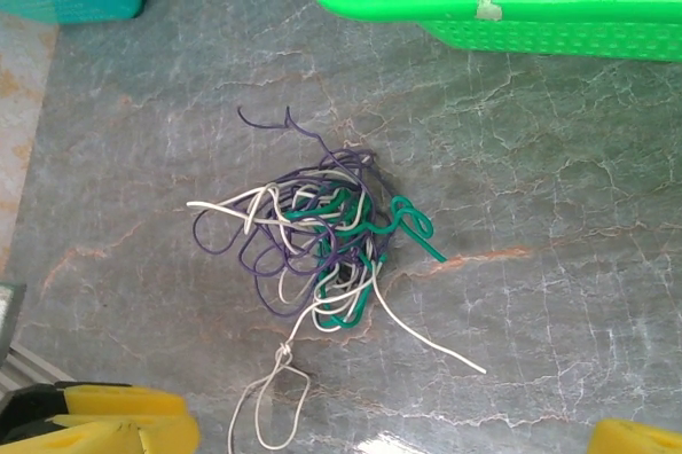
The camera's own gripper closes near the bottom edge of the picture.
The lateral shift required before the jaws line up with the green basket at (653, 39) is 0.114 m right.
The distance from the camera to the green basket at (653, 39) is 0.175 m.
